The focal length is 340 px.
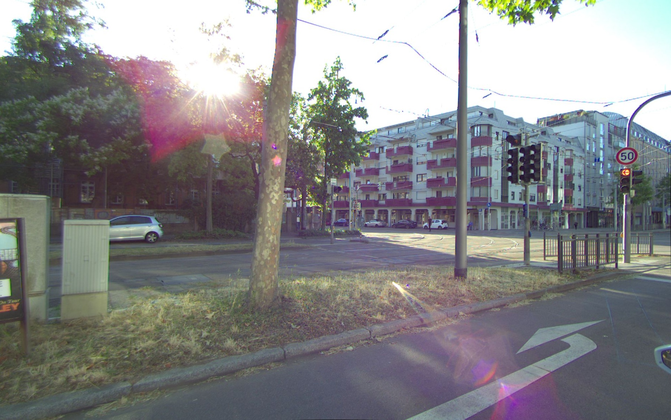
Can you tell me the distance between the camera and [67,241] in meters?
4.16

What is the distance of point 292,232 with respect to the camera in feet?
92.7

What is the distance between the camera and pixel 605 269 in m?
8.96

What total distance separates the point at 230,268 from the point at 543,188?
206 feet

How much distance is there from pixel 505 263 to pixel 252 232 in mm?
8477

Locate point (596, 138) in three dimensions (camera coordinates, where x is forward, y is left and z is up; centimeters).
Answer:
(7626, -5736, 1579)

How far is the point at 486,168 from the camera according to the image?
47902mm

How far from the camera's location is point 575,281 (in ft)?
24.8

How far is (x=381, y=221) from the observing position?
5970 cm

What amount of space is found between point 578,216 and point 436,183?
38252 mm

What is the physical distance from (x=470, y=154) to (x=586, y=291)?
46.0 meters

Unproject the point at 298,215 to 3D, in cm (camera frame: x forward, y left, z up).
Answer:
(3432, 391, -27)

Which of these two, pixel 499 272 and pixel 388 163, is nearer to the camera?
pixel 499 272

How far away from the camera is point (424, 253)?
1406 cm

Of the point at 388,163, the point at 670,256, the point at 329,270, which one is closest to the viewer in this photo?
the point at 329,270

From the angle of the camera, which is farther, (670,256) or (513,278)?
(670,256)

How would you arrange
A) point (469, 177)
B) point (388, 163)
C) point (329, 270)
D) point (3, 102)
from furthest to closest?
point (388, 163)
point (469, 177)
point (3, 102)
point (329, 270)

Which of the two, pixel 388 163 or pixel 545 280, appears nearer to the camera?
pixel 545 280

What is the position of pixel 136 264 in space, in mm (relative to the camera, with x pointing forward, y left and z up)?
(10277, 6016, -1496)

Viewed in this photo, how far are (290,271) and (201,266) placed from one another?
8.81ft

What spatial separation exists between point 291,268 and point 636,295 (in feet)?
25.1

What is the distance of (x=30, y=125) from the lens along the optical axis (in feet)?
68.0

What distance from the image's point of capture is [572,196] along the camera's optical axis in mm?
68390
